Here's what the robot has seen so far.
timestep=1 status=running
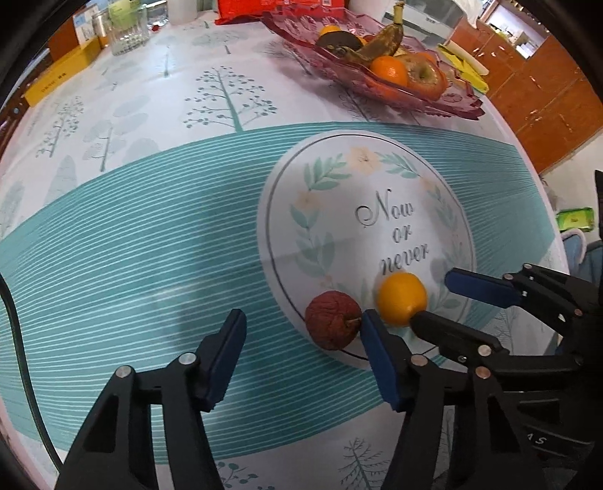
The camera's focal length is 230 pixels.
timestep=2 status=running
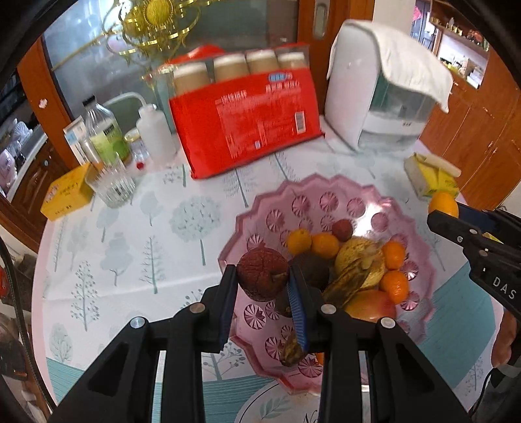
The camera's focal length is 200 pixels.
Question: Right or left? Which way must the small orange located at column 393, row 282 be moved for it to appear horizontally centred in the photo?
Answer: left

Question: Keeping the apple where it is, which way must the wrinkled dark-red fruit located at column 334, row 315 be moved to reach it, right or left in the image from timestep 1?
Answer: right

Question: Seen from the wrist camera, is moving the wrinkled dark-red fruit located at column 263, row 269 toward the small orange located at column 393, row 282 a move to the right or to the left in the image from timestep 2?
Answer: right

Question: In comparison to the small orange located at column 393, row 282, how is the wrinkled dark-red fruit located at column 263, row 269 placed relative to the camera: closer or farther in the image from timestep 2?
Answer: closer

